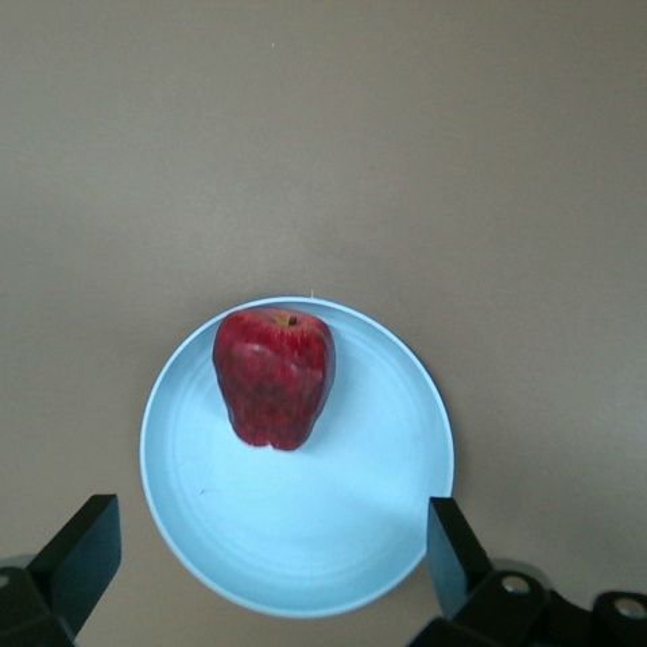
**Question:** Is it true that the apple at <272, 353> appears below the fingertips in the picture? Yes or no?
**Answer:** no

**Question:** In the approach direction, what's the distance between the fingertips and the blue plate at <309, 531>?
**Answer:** 0.17 m

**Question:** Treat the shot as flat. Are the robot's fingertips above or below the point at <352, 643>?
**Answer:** above

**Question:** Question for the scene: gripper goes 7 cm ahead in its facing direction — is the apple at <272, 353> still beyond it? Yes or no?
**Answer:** yes

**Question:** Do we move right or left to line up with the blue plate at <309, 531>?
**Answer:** right

